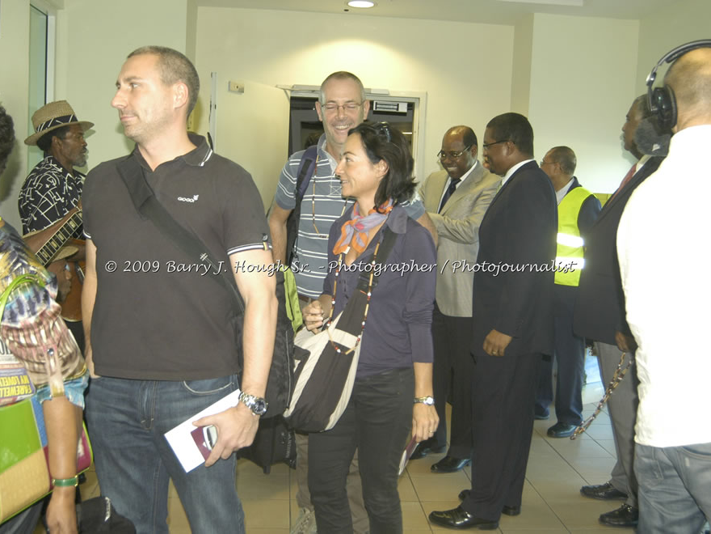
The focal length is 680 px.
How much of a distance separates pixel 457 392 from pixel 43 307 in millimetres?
2906

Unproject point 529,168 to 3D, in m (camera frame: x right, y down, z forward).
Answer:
(0.77, -0.44, 3.04)

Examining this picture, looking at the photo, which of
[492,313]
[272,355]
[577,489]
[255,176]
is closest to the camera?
[272,355]

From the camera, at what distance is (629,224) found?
1.63 m

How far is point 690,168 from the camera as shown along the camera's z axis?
1515 millimetres

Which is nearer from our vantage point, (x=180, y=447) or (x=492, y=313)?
(x=180, y=447)

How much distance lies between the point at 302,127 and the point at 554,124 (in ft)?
8.06

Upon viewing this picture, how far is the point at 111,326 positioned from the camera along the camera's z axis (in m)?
1.68

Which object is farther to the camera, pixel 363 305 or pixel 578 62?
pixel 578 62

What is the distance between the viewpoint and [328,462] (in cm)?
222

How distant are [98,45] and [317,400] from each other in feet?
13.9

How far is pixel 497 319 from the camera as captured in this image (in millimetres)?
2947

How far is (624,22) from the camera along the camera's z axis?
6.21 meters

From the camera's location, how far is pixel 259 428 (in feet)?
11.3

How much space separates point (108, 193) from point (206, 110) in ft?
15.8

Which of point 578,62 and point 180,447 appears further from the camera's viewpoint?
point 578,62

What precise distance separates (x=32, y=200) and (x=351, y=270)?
1876 millimetres

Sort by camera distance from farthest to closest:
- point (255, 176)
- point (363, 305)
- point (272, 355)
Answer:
point (255, 176)
point (363, 305)
point (272, 355)

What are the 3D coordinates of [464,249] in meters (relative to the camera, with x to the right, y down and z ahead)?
(0.61, -0.10, 3.85)

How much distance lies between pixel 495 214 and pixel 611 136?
3785 mm

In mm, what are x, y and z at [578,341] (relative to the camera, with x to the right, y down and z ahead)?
(1595, 534, 4886)

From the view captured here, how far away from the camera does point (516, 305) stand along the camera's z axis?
2.90m

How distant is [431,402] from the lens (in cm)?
225
